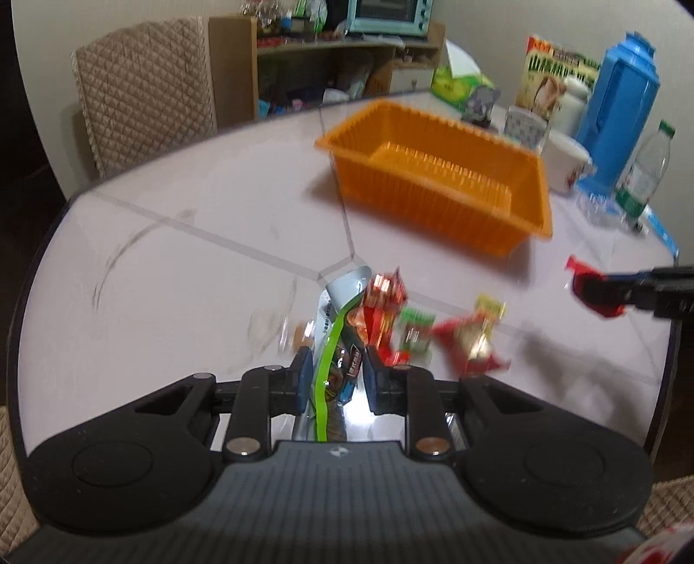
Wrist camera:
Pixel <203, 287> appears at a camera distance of 28.8 cm.
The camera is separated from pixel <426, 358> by 25.8 cm.
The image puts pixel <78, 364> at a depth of 21.9 cm.
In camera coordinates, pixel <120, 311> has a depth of 26.1 cm.
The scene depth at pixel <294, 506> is 4.4 cm.
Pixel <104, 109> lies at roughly 70.0 cm from the camera.
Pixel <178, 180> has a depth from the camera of 39.5 cm.
